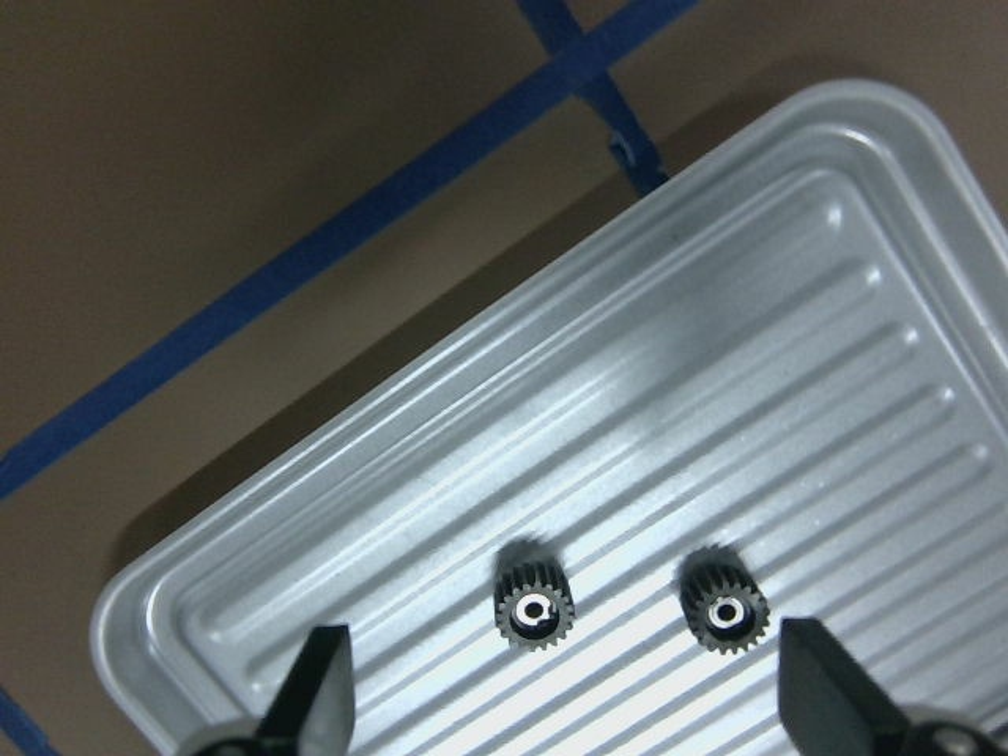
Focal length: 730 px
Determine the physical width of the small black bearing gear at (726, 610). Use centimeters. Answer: 2.1 cm
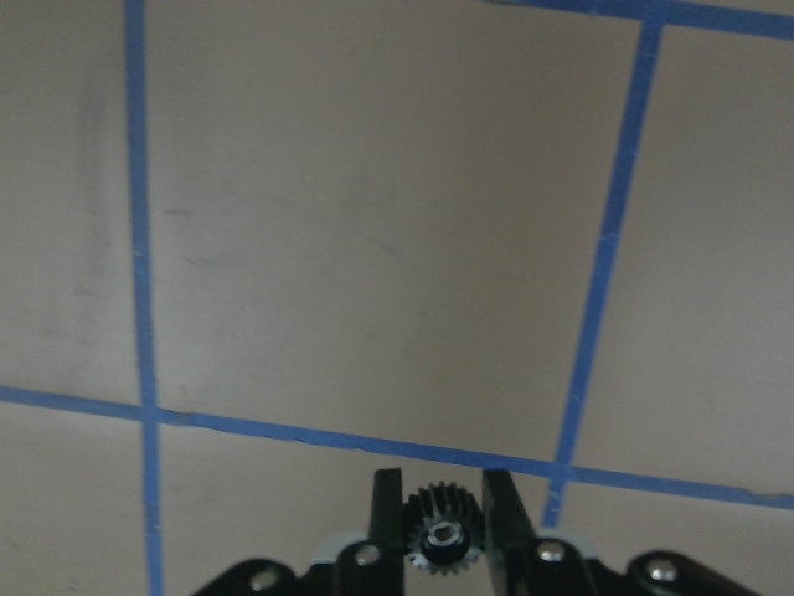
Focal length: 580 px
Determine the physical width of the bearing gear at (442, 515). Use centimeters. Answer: 1.7 cm
